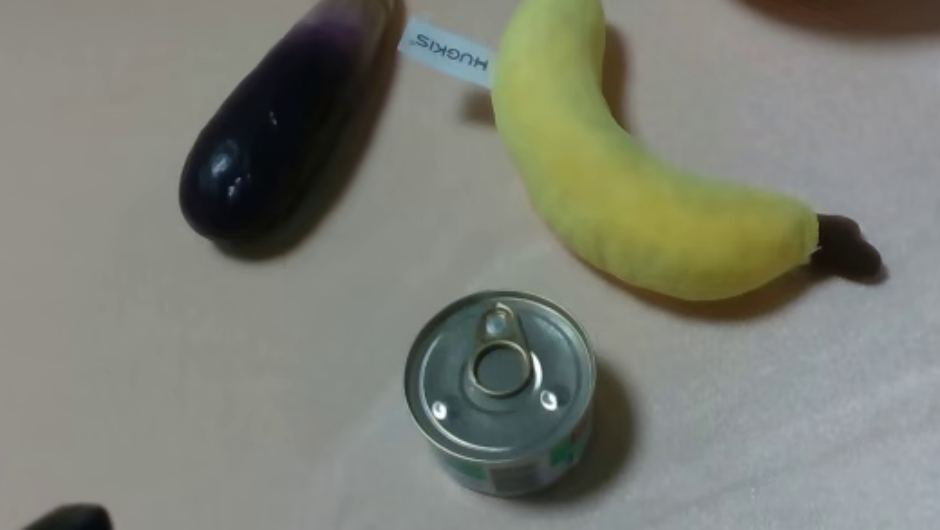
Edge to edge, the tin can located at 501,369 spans 60 mm.
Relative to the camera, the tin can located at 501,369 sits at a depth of 356 mm.
